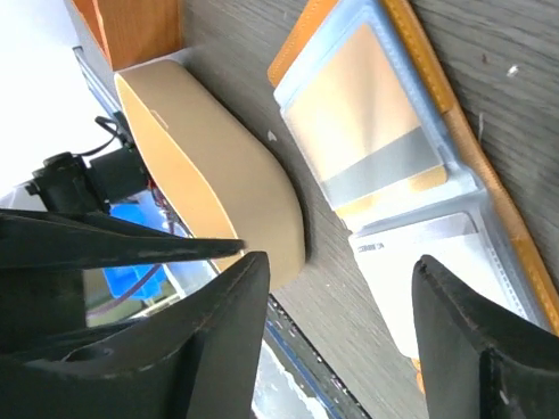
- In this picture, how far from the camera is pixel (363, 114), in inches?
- 6.6 in
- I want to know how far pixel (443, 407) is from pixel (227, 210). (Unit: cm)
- 17.7 cm
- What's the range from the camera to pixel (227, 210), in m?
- 0.255 m
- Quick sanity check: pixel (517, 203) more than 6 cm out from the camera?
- Yes
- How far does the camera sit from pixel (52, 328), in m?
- 0.209 m
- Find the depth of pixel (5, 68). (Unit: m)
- 0.822 m
